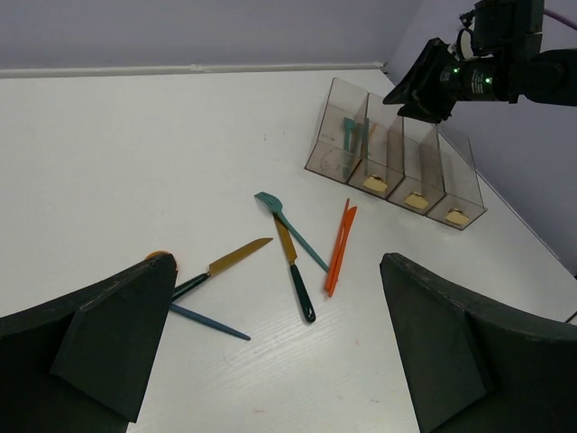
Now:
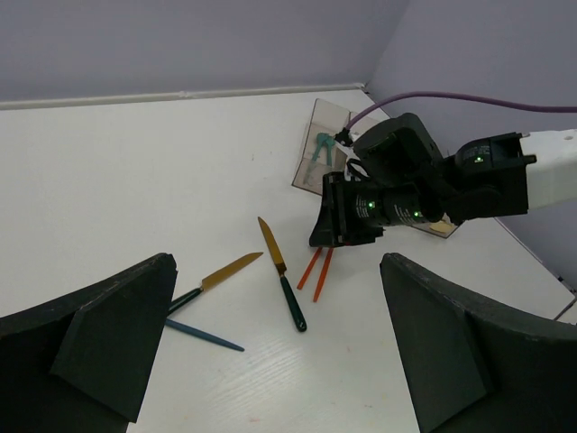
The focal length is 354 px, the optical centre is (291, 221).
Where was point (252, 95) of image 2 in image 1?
[266, 71]
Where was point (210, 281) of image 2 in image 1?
[217, 267]
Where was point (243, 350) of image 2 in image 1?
[250, 339]
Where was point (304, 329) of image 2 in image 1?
[312, 320]
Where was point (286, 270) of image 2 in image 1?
[296, 258]
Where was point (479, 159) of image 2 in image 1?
moved
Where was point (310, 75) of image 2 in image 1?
[327, 52]
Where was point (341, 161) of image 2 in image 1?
[357, 144]
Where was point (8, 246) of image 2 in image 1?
[11, 222]
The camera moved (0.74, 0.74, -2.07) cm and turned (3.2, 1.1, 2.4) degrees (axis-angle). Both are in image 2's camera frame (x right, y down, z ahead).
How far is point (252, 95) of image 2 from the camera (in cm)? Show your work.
Same point in image 1: (266, 71)
Lens distortion: small
Without the rotation = (266, 71) rotated by (-3.2, -1.1, -2.4) degrees = (254, 95)
Disparity in x = 254 - 252 = 2 px, too small to triangulate
Depth: about 80.5 cm
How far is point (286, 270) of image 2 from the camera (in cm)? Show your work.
Same point in image 1: (296, 258)
Lens distortion: small
Without the rotation = (296, 258) rotated by (-3.2, -1.1, -2.4) degrees = (291, 278)
Disparity in y = 278 - 270 = 8 px, too small to triangulate
Depth: about 51.1 cm
